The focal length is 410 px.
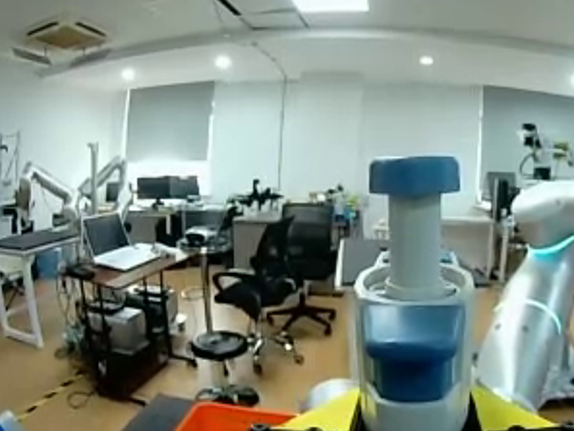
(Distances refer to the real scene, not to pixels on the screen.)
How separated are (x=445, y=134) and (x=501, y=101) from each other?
899 mm

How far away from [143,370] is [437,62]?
13.366ft

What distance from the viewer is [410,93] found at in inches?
193.81

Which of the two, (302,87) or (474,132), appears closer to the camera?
(474,132)

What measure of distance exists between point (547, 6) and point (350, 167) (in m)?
3.165

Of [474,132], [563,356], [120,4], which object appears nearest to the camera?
[563,356]

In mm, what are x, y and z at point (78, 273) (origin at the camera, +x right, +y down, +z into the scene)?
(-1106, 267, 1919)

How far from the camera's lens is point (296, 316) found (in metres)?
3.210

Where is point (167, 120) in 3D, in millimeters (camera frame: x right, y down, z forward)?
(-1878, -1403, 5952)

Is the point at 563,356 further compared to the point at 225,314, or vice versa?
the point at 225,314

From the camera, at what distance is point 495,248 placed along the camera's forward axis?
447.0 cm

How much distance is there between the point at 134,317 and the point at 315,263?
147.5cm

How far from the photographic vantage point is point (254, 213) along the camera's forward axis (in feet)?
14.650

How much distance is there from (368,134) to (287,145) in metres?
1.074

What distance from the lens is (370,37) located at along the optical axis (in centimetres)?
353.7

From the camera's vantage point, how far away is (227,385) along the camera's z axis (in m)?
2.207

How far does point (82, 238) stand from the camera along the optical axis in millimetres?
2642

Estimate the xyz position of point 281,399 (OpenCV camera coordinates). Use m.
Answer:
(-0.078, 0.996, 2.113)

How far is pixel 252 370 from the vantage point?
8.057ft

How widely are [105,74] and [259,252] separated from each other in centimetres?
393.9

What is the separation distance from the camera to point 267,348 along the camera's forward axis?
2.778 m

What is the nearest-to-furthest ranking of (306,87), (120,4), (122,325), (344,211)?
(122,325) < (120,4) < (344,211) < (306,87)

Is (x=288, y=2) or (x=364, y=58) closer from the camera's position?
(x=288, y=2)
